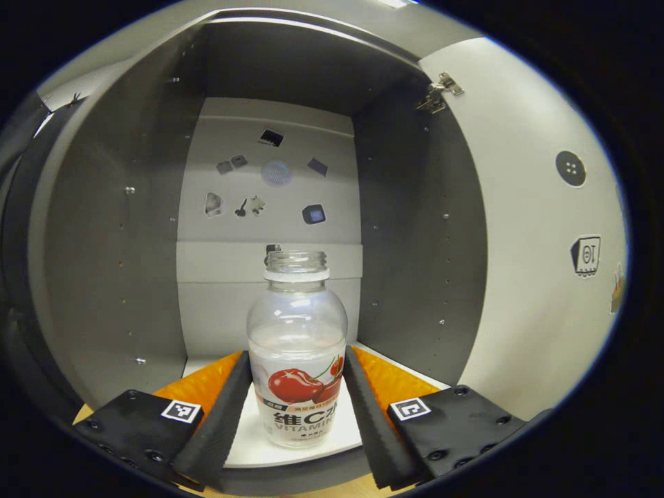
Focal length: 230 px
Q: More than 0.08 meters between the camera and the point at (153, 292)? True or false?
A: True.
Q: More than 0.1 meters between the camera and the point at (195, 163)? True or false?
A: True.
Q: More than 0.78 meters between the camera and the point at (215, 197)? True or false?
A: False.
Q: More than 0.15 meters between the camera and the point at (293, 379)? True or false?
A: False.
